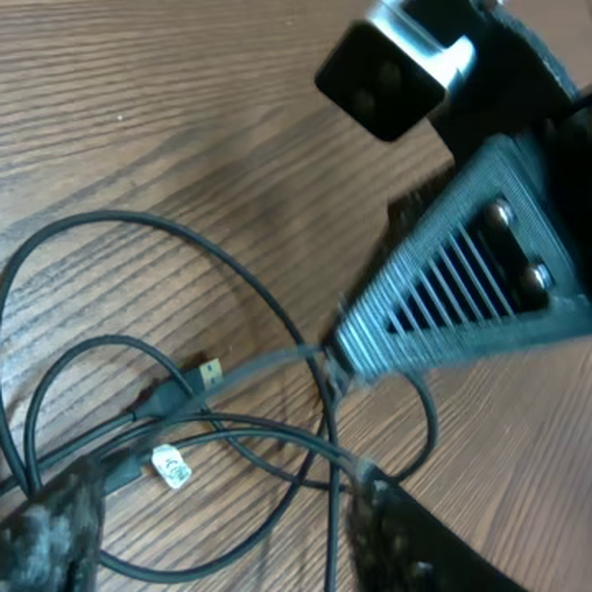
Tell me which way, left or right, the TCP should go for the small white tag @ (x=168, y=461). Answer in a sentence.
To bring the tool in line with the small white tag @ (x=168, y=461), nudge it left.

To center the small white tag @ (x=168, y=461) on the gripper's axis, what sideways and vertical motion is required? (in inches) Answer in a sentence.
To line the gripper up with the small white tag @ (x=168, y=461) in its own frame, it should move 1.0 in to the left and 3.4 in down.

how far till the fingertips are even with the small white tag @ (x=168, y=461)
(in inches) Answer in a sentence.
To be level with the small white tag @ (x=168, y=461), the gripper must still advance 3.9 in.

